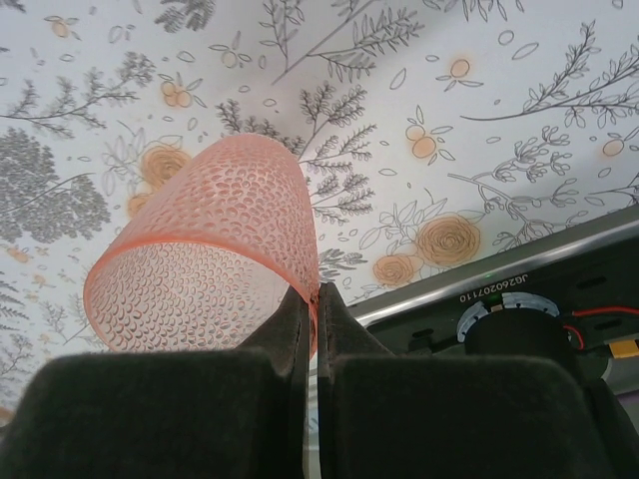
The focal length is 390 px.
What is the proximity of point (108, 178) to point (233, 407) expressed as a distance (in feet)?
0.889

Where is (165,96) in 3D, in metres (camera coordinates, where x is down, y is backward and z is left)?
(-0.080, -0.220, 0.088)

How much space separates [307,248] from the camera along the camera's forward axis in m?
0.138

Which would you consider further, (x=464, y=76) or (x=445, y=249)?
(x=445, y=249)

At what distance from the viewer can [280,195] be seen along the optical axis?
0.472 ft

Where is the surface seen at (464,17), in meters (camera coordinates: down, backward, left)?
(-0.100, -0.176, -0.065)

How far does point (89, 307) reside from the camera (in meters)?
0.129

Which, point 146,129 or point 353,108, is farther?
point 146,129

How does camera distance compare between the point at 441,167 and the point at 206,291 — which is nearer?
the point at 206,291

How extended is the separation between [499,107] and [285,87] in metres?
0.110

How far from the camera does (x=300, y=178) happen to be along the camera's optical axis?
17.4 centimetres

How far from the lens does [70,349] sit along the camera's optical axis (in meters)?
0.395

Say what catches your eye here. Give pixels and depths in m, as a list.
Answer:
- flowered table (499,100): 0.194 m
- pink tumbler (205,235): 0.110 m

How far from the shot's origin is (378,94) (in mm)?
201

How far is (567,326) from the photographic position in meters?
0.247

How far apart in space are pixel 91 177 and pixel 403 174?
206 millimetres

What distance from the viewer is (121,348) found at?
0.138 m

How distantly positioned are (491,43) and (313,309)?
15.2cm
